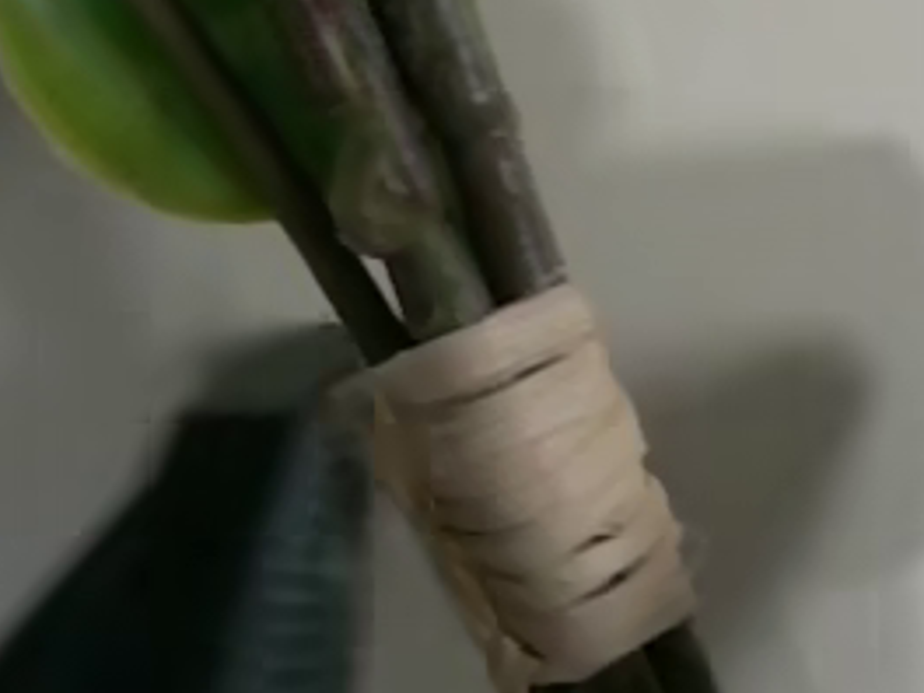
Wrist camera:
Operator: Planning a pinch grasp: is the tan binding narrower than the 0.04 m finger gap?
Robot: Yes.
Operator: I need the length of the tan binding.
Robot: 0.023 m.
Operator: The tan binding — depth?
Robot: 0.086 m.
